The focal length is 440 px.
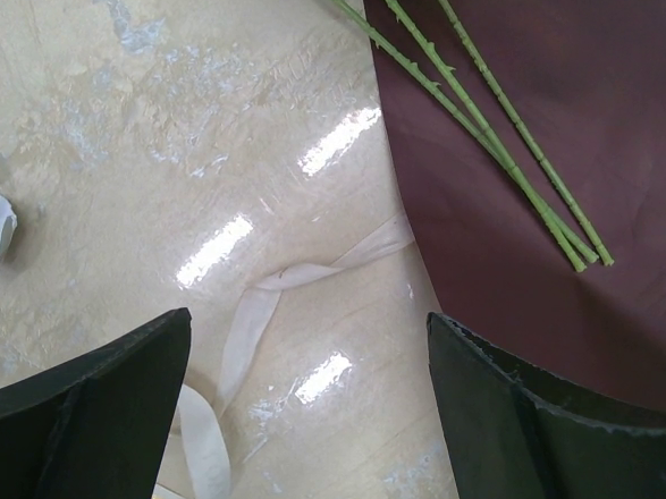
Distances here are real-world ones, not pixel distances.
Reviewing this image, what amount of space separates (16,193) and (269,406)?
0.224 metres

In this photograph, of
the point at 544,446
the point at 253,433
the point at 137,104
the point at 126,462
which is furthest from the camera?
the point at 253,433

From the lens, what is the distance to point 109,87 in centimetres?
28.9

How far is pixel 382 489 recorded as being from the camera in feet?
1.039

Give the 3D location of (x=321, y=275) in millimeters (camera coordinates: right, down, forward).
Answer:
(-8, 17, 302)

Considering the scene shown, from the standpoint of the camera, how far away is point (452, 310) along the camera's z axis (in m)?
0.299

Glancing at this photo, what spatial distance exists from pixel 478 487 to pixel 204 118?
0.875ft

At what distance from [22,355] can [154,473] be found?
0.812ft

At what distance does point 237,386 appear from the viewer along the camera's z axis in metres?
0.307

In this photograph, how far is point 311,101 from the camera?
0.964 ft

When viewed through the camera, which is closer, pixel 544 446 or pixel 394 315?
pixel 544 446

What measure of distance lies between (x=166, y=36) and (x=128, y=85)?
0.040m

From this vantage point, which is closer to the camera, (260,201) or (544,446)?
(544,446)

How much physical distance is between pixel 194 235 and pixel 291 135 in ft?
0.306

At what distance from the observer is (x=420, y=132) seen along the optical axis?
0.295 metres

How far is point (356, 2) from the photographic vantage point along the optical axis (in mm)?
290

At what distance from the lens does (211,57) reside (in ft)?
0.950

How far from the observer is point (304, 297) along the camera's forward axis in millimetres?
304

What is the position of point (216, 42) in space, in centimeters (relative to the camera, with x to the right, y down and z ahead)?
(-7.7, -13.6, 28.9)

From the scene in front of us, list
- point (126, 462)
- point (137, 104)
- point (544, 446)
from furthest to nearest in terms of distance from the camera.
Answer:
point (137, 104) > point (126, 462) > point (544, 446)

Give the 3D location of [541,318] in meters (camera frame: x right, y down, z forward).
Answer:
(0.144, 0.047, 0.304)

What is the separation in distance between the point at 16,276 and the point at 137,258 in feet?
0.274

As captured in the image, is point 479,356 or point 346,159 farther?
point 346,159
